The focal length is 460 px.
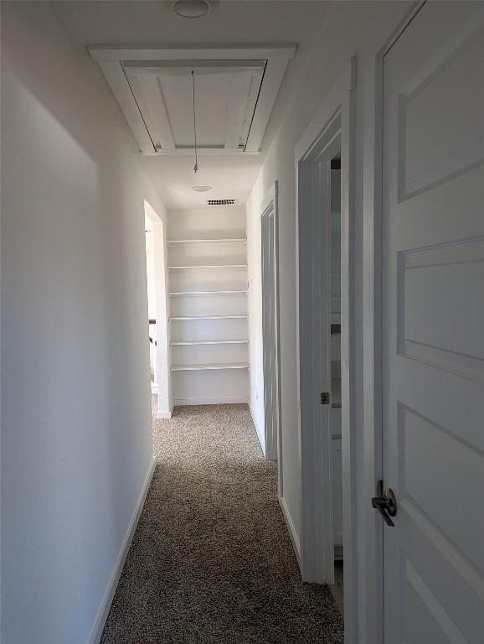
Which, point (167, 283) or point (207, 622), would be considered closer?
point (207, 622)

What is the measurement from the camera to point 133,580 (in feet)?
7.97

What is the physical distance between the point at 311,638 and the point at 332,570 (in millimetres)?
402

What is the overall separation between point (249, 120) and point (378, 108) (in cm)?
166

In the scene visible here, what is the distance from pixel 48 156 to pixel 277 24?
1.00m

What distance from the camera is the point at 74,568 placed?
1.73m

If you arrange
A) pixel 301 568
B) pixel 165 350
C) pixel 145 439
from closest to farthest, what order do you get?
pixel 301 568, pixel 145 439, pixel 165 350

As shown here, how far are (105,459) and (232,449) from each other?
88.4 inches

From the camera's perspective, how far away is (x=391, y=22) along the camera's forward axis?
1129 millimetres

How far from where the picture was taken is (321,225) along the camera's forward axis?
7.16ft

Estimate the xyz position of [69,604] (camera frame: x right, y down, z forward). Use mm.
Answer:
(-615, 1007, 1655)

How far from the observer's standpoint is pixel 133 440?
304 cm

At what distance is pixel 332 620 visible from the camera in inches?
82.3

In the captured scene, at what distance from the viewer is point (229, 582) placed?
94.4 inches

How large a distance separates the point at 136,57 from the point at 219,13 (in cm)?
45

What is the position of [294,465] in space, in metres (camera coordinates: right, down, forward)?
(0.30, 0.81, 2.62)

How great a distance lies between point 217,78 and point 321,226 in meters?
0.86

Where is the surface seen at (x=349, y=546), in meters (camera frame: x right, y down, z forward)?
(0.36, 0.74, 1.54)

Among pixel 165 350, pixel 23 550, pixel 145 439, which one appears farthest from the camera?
pixel 165 350

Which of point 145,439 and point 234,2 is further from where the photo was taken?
point 145,439

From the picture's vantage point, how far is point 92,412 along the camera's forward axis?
2.04 meters

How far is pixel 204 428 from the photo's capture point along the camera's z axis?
5.04 metres

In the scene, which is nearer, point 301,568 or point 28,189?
point 28,189
